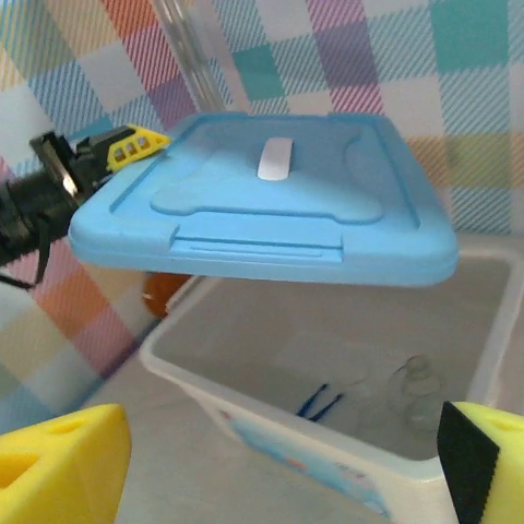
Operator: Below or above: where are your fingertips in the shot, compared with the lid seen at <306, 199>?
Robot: below
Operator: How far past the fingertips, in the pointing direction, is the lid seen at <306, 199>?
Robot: 0.218m
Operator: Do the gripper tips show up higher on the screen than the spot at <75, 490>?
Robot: yep
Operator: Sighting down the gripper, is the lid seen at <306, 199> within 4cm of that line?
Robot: yep
